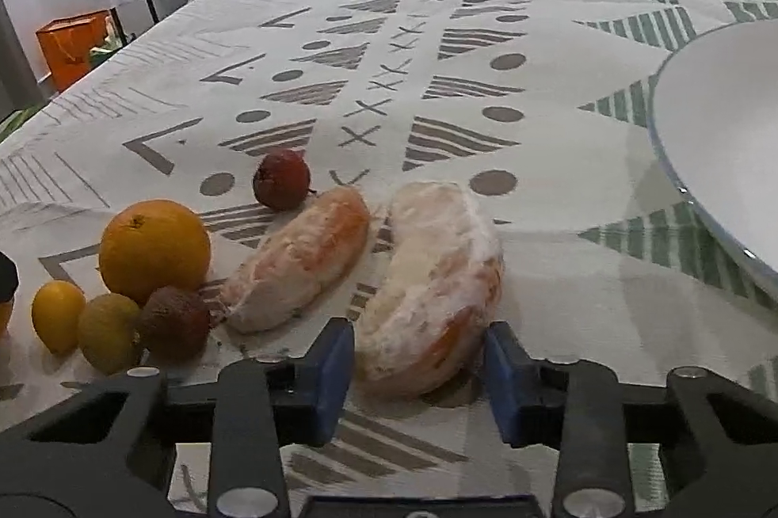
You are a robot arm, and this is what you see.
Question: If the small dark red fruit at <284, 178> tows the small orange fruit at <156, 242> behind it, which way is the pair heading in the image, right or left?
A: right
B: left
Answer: A

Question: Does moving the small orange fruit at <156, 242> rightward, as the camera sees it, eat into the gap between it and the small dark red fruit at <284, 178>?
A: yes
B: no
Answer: A

